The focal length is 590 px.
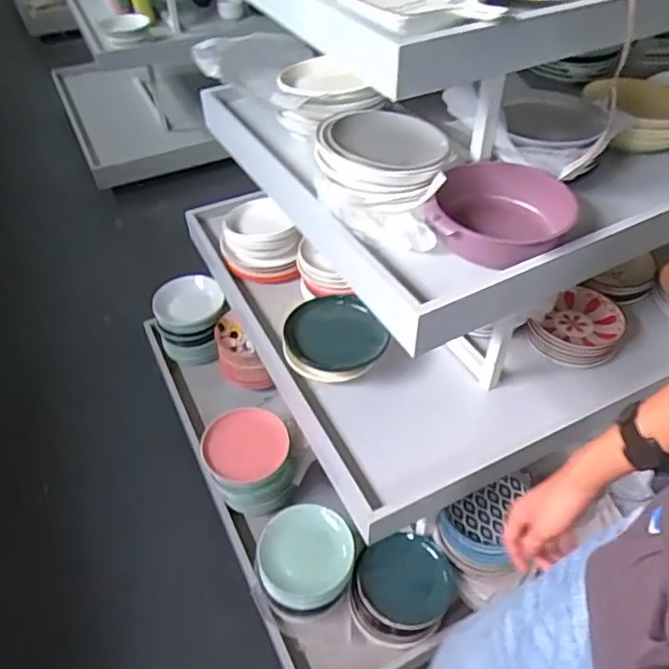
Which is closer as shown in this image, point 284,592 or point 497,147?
point 497,147

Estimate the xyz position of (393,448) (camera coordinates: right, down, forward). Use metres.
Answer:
(0.108, 0.208, 1.066)

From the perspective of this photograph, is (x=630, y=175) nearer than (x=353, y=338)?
Yes

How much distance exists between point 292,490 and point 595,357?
0.735 meters

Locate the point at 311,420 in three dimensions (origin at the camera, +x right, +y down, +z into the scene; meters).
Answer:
(-0.043, 0.160, 1.086)

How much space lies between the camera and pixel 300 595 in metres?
1.132

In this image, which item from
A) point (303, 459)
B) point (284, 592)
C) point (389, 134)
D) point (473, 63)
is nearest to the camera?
point (473, 63)

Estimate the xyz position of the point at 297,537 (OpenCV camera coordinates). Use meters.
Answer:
(-0.072, 0.402, 1.157)

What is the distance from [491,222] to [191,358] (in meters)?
1.066

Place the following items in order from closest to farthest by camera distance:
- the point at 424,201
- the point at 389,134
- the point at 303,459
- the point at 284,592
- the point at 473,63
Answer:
1. the point at 473,63
2. the point at 424,201
3. the point at 389,134
4. the point at 284,592
5. the point at 303,459

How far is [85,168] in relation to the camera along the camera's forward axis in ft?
8.157

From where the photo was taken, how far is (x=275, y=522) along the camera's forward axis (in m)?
1.217

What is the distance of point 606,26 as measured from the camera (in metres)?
0.727

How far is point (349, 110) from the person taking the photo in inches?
39.08

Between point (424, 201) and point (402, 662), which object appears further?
point (402, 662)

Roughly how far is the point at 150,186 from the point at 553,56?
216.1cm

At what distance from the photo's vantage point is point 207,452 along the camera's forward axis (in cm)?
132.5

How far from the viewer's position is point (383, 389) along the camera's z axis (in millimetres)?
1153

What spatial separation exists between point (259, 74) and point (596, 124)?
626mm

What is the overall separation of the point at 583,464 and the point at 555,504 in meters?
0.055

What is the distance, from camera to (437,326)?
788mm

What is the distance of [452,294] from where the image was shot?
2.559 feet

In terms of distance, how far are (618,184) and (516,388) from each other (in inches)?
16.45
